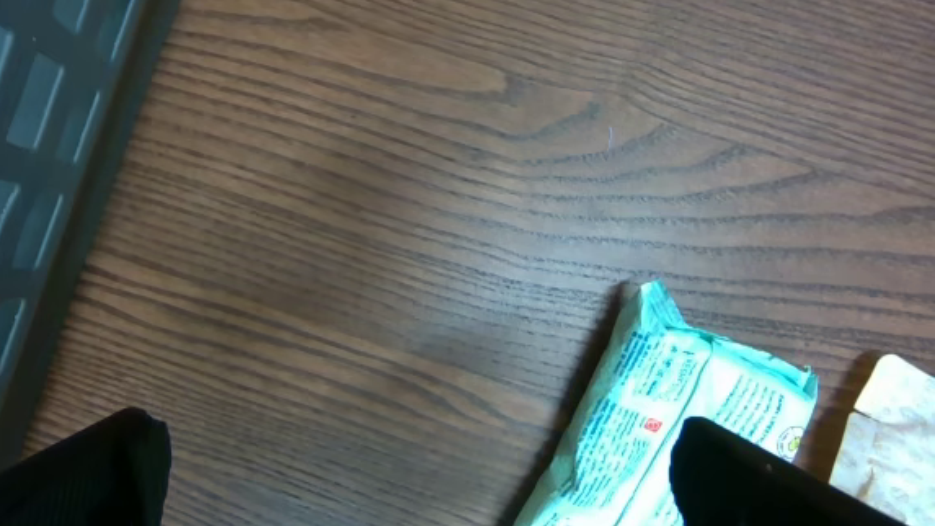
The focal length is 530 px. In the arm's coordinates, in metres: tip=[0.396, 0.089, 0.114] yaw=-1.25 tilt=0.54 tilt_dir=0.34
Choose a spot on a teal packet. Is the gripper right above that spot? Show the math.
Teal packet: pixel (676, 373)
Where the gripper would land: (416, 362)
Offset right in the image ≈ 0.091 m
Offset up in the image ≈ 0.000 m
Image right, in the arm's axes = (cos(yaw), sin(yaw)) = (cos(-1.25), sin(-1.25)) = (0.315, -0.949)
Image up, in the arm's axes = (-sin(yaw), cos(yaw)) = (0.949, 0.315)
Move = offset right × image right + offset up × image up = 0.091 × (0.315, -0.949) + 0.000 × (0.949, 0.315) = (0.029, -0.086) m
Target = tip + move = (0.396, 0.089) + (0.029, -0.086) = (0.425, 0.003) m
Length of the move = √(0.029² + (-0.086)²) = 0.091 m
Lined up (within 0.02 m)? 0.091 ≥ 0.02, so no
